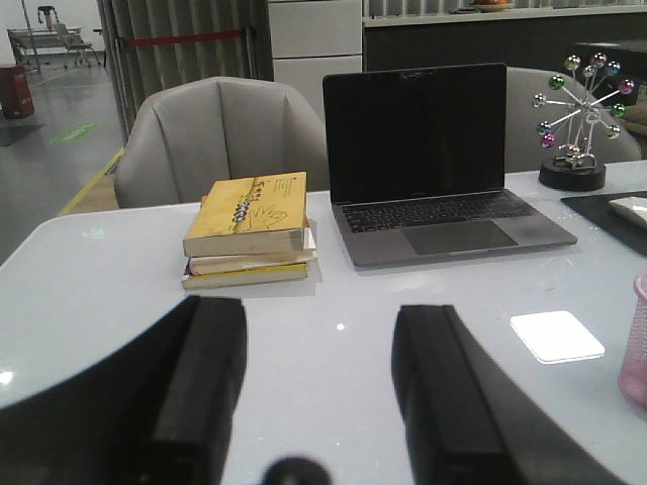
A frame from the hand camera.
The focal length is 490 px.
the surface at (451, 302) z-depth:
55.7 centimeters
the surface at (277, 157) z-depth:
113.1 centimeters
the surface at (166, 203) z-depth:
105.9 centimeters
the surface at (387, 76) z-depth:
77.4 centimeters
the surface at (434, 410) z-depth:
7.7 centimeters
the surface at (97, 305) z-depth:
58.6 centimeters
